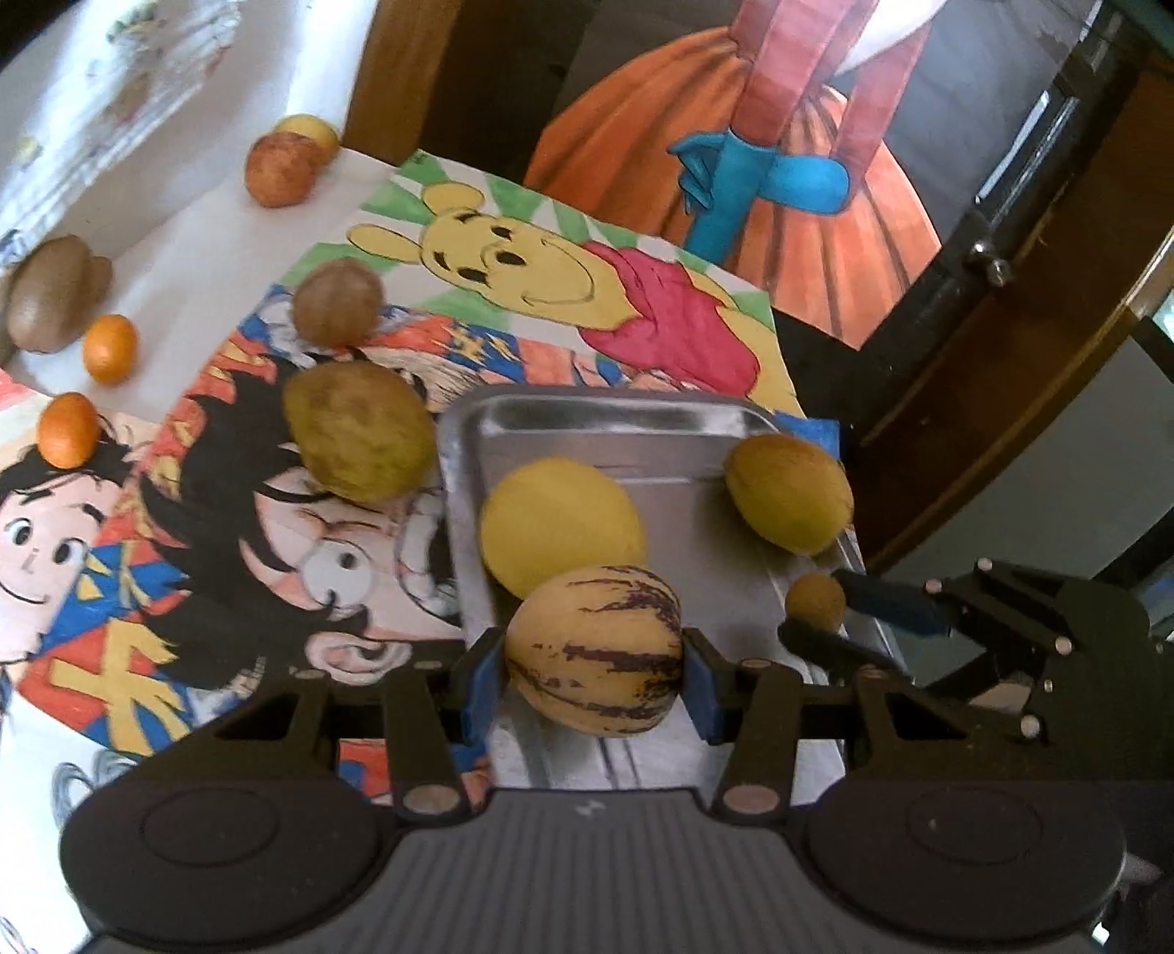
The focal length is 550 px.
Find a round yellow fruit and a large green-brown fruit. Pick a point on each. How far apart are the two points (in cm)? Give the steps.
Round yellow fruit: pixel (560, 524), depth ≈ 18.0 cm
Large green-brown fruit: pixel (358, 431), depth ≈ 17.2 cm
Difference across the image ≈ 7.6 cm
Depth difference = 18.0 - 17.2 = 0.8 cm
Distance = √(difference across the image² + depth difference²) = √(7.6² + 0.8²) = 7.6 cm
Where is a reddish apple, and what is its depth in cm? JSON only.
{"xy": [282, 172], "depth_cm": 28.5}
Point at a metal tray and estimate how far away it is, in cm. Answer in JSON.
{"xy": [610, 420], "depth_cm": 27.9}
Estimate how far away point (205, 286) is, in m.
0.241
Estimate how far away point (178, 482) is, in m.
0.172
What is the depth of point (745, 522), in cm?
27.5
